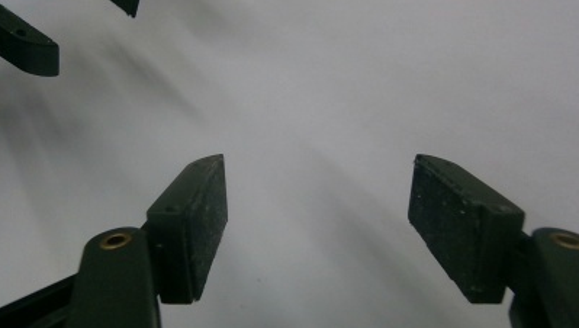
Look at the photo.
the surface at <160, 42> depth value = 0.249 metres
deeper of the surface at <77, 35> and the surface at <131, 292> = the surface at <77, 35>
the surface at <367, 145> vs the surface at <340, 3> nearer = the surface at <367, 145>
